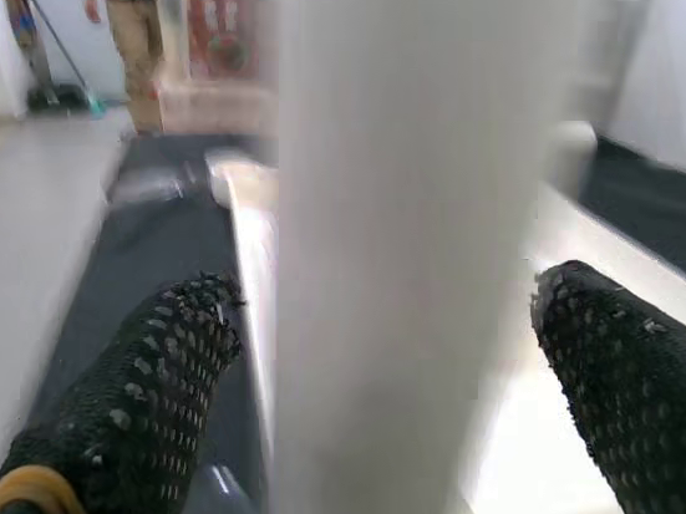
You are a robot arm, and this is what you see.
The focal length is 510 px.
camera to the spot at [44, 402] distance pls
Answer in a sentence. The estimated depth of the spot at [44, 402] from the camera is 267 mm.
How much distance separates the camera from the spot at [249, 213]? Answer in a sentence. Relative to the camera, the spot at [249, 213] sits at a depth of 464 mm.
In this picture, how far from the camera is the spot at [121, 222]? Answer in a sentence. The z-distance from the camera to the spot at [121, 222] is 454 mm.
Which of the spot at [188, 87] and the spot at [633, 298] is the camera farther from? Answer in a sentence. Of the spot at [188, 87] and the spot at [633, 298], the camera is farther from the spot at [188, 87].
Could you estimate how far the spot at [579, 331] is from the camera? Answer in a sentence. Seen from the camera, the spot at [579, 331] lies at a depth of 84 mm.
